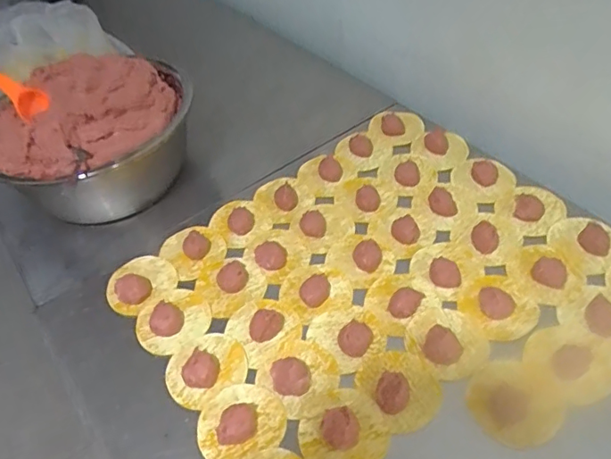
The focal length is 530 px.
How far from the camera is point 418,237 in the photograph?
640mm

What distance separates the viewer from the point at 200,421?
0.511 metres

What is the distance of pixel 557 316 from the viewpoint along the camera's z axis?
554 millimetres

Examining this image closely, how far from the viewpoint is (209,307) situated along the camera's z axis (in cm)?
60.3

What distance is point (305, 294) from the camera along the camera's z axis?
1.888 ft

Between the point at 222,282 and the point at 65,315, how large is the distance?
185mm

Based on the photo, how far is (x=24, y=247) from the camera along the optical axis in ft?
2.324

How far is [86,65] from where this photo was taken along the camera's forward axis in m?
0.688

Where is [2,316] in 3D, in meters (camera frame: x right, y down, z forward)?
(-0.747, 0.214, 1.297)

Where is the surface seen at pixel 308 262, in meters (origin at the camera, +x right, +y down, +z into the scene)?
(0.003, 0.040, 0.631)

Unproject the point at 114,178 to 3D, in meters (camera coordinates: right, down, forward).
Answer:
(-0.221, -0.059, 0.609)

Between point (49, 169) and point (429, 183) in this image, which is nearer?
point (49, 169)

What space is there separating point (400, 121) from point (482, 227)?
23.6cm

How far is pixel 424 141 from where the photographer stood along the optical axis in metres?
0.749

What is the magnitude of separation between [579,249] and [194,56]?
914 mm

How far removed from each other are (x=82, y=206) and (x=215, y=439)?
0.334 m

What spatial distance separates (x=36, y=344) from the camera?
51.33 inches

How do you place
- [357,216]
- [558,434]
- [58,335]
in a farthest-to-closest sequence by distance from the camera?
[357,216] > [58,335] > [558,434]

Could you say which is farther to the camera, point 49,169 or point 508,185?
point 508,185

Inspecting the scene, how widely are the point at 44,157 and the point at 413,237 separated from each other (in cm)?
44.5

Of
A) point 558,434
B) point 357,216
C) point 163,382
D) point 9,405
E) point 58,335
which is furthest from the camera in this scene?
point 9,405

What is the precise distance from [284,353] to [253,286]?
0.099 m
